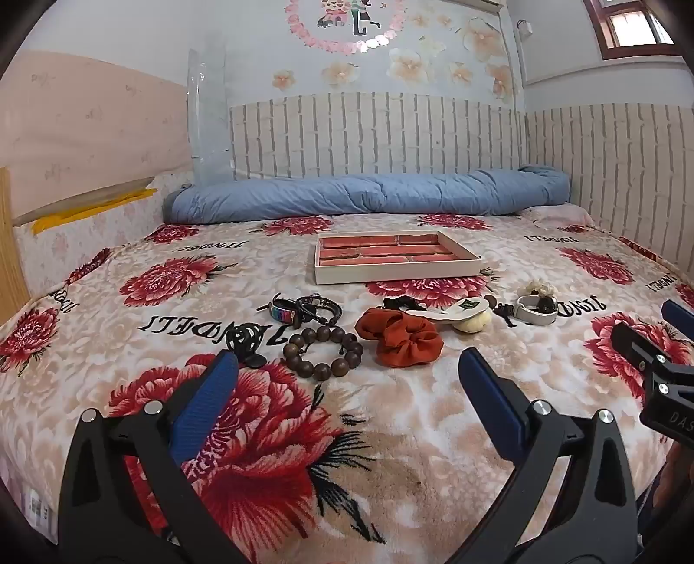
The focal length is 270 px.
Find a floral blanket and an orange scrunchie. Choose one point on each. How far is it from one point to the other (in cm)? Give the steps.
Floral blanket: pixel (377, 463), depth ~ 17.1 cm
Orange scrunchie: pixel (408, 339), depth ~ 29.2 cm
Difference across the image ~ 8.7 cm
Depth difference = 29.2 - 17.1 = 12.1 cm
Distance = sqrt(difference across the image**2 + depth difference**2) = sqrt(8.7**2 + 12.1**2) = 14.9 cm
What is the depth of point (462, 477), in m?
0.147
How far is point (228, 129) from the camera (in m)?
1.272
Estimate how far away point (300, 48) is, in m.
1.097
